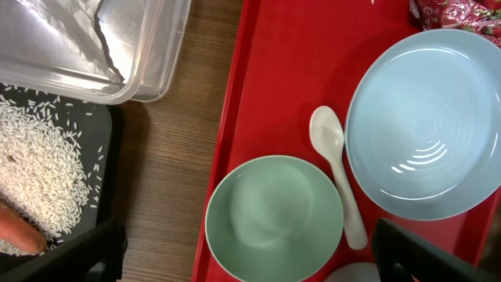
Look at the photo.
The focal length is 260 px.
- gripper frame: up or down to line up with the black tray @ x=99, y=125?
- Down
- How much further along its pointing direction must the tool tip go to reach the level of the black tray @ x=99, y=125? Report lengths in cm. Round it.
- 15 cm
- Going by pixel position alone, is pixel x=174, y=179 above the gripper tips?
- Yes
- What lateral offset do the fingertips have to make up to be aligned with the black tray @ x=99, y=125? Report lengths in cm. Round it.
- Left 14 cm
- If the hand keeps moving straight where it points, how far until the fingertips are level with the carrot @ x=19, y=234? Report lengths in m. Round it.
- 0.10 m
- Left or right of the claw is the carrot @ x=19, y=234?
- Left
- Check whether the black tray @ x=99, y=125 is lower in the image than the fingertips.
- No
